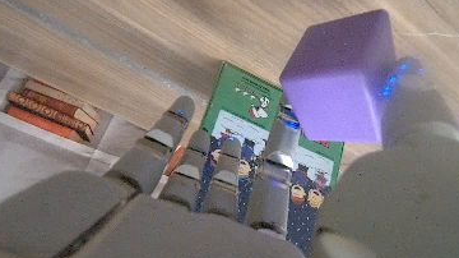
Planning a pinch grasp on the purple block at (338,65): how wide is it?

4.4 cm

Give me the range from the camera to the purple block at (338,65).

11.3 cm

